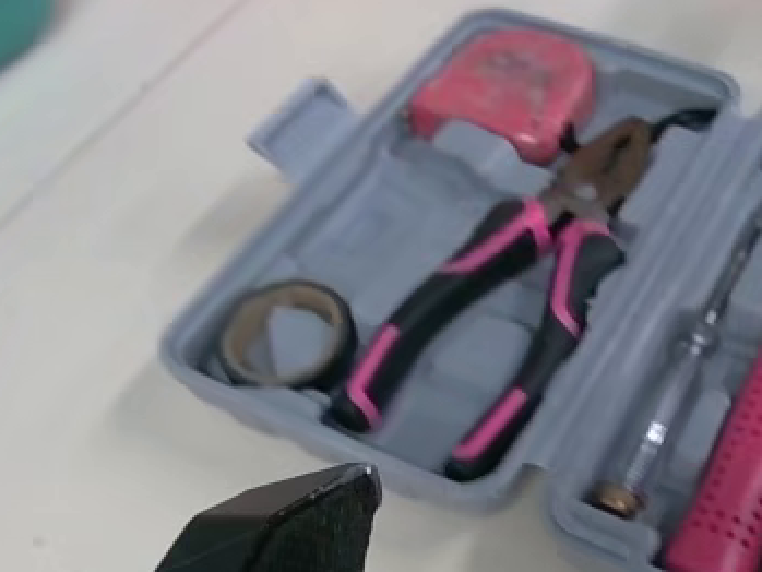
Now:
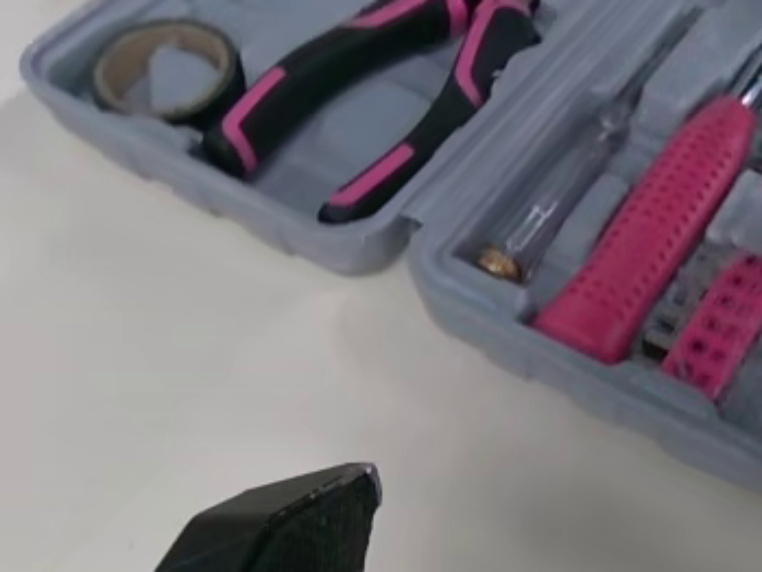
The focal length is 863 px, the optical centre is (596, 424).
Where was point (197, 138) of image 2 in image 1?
[324, 403]
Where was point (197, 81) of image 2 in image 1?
[314, 341]
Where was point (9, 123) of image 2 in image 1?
[147, 393]
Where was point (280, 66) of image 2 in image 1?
[391, 323]
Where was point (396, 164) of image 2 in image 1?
[512, 411]
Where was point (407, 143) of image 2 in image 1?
[518, 385]
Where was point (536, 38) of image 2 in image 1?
[620, 257]
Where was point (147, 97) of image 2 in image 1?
[271, 363]
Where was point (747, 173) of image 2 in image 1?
out of view
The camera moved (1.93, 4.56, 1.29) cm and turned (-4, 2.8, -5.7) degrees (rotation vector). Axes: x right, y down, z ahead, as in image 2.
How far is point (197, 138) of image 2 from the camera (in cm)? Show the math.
Same point in image 1: (324, 403)
Lens distortion: small
With the camera's turn undone = (324, 403) rotated by (4, -2.8, 5.7) degrees = (282, 312)
Shift in y = 312 − 138 = 174 px
Pixels from centre = 312 − 424 = -112 px
Depth = (focal length × move down − pixels from centre × move ahead) ÷ shift = (863 × 4.56 − (-112) × 1.29) ÷ 174 = (3935.28 − (-144.48)) ÷ 174 = 4079.76 ÷ 174 = 23.4 cm
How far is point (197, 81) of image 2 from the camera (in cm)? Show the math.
Same point in image 1: (314, 341)
Lens distortion: small
With the camera's turn undone = (314, 341) rotated by (4, -2.8, 5.7) degrees = (276, 247)
Shift in y = 247 − 81 = 166 px
Pixels from centre = 247 − 424 = -177 px
Depth = (focal length × move down − pixels from centre × move ahead) ÷ shift = (863 × 4.56 − (-177) × 1.29) ÷ 166 = (3935.28 − (-228.33)) ÷ 166 = 4163.61 ÷ 166 = 25.1 cm
